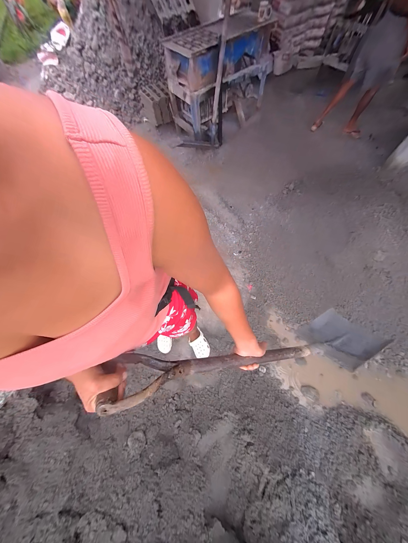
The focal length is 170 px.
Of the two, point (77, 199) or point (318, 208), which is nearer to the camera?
point (77, 199)

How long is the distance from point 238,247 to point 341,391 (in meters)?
1.29

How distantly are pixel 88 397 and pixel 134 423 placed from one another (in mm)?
911

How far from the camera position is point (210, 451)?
3.021 ft

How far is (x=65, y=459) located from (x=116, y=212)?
124.0 centimetres

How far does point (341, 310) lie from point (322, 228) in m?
0.60

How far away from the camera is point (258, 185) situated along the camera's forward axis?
81.67 inches

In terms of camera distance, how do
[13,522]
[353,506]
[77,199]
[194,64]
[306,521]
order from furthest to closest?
1. [194,64]
2. [353,506]
3. [306,521]
4. [13,522]
5. [77,199]

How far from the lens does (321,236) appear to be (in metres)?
1.26

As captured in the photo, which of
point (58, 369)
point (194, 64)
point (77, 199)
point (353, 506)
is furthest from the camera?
point (194, 64)

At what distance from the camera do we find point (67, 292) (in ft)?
0.52

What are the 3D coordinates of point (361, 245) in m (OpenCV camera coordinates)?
(0.940, -0.157, 1.039)

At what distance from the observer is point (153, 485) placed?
2.540ft

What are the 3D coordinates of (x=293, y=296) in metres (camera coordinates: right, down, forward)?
(0.705, 0.195, 1.381)

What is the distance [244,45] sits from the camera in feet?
5.64

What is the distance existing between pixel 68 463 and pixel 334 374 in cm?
159.8

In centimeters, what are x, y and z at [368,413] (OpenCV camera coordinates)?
(105.2, 91.0, 111.3)

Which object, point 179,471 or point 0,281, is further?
point 179,471

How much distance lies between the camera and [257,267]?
5.038ft

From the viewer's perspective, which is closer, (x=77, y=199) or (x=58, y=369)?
(x=77, y=199)

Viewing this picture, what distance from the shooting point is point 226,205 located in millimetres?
1896

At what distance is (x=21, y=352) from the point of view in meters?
0.18

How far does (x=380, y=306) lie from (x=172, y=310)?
4.672 ft
